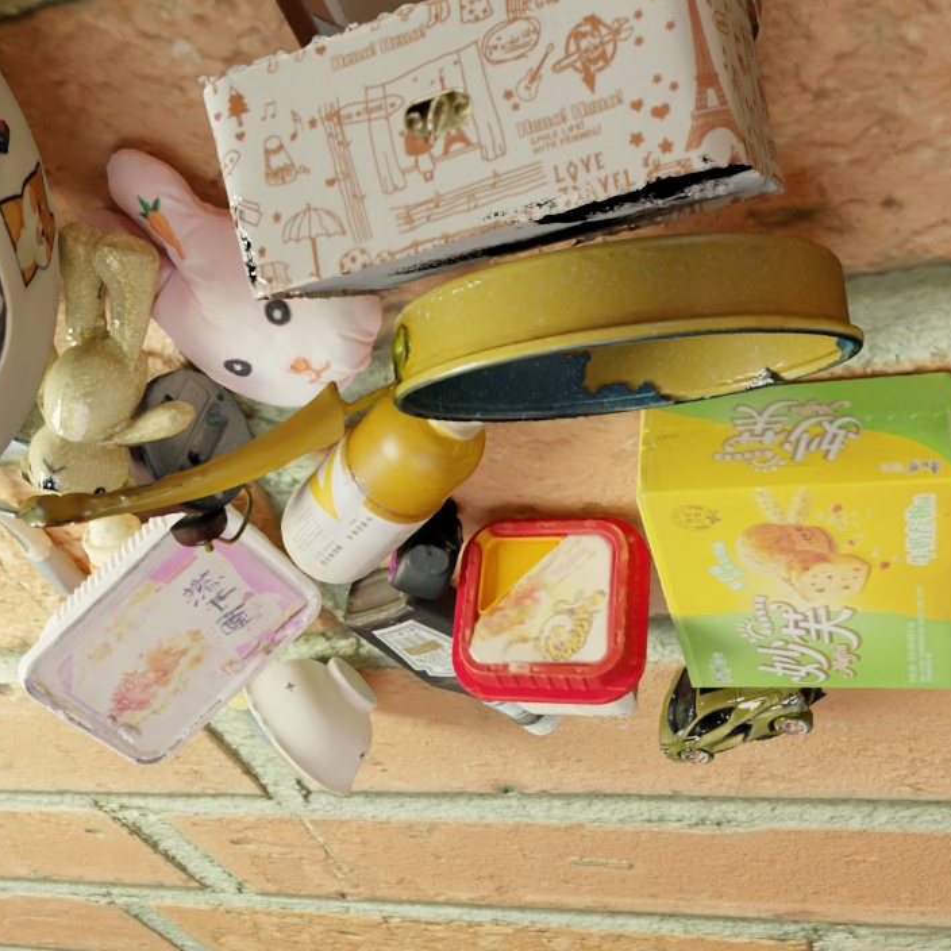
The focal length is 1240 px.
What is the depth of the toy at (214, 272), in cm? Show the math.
Opposite edges: (85, 215), (349, 384)
True span ≈ 15.7 cm
Span in pixels = sqrt((349 - 85)^2 + (384 - 215)^2) = 313 px
Depth = focal length * true span / span in pixels = 1240 * 15.7 / 313 = 62.2 cm
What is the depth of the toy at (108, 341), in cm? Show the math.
Opposite edges: (139, 238), (98, 494)
True span ≈ 12.9 cm
Span in pixels = sqrt((139 - 98)^2 + (494 - 238)^2) = 259 px
Depth = focal length * true span / span in pixels = 1240 * 12.9 / 259 = 61.8 cm
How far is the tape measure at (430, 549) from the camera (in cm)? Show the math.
Opposite edges: (458, 514), (389, 584)
True span ≈ 6.1 cm
Span in pixels = sqrt((458 - 389)^2 + (584 - 514)^2) = 98 px
Depth = focal length * true span / span in pixels = 1240 * 6.1 / 98 = 77.2 cm
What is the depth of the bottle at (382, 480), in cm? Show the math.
Opposite edges: (470, 422), (320, 582)
True span ≈ 12.4 cm
Span in pixels = sqrt((470 - 320)^2 + (582 - 422)^2) = 219 px
Depth = focal length * true span / span in pixels = 1240 * 12.4 / 219 = 70.2 cm
